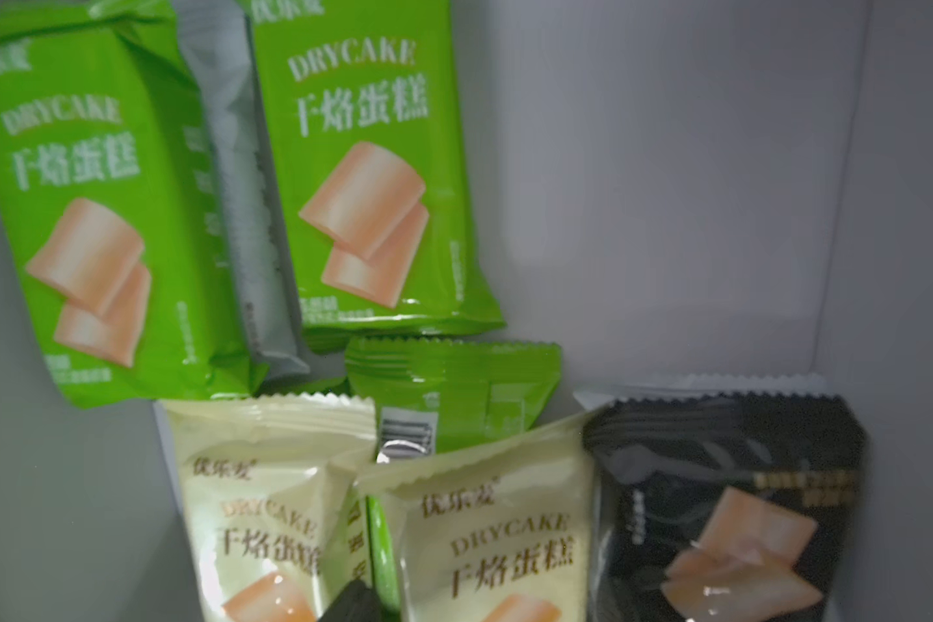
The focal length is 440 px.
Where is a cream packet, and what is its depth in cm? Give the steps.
Location: (489, 507)
Edges: (402, 598), (590, 554)
Apparent size = sqrt((590 - 402)^2 + (598 - 554)^2) = 193 px
True size ≈ 4.2 cm
Depth = focal length * true size / apparent size = 440 * 4.2 / 193 = 9.6 cm
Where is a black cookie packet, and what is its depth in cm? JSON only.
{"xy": [731, 475], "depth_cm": 8.3}
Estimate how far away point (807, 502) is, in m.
0.08
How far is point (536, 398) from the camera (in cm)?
10.3
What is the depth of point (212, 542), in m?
0.11
